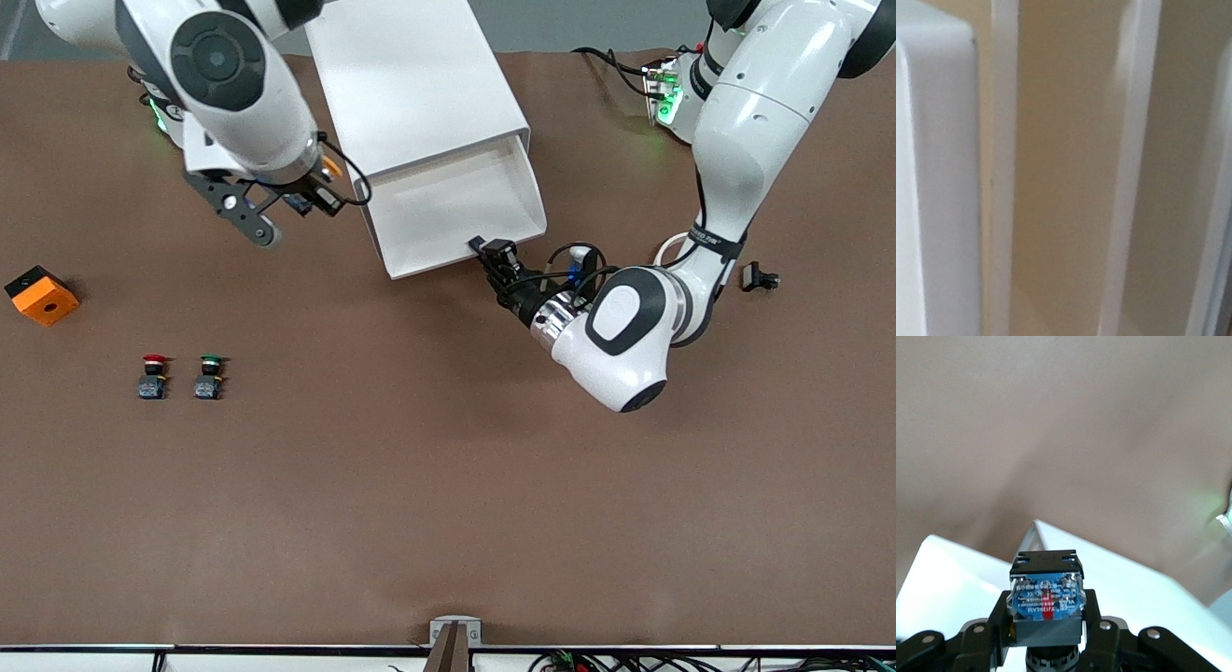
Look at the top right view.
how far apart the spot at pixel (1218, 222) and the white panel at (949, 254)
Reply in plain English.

Somewhere around 255 mm.

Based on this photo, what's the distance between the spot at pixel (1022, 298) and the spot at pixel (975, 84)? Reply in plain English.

I'd say 223 mm.

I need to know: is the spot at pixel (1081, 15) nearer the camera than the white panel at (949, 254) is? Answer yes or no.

no

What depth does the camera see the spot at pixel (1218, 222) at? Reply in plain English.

It's 341 mm away.

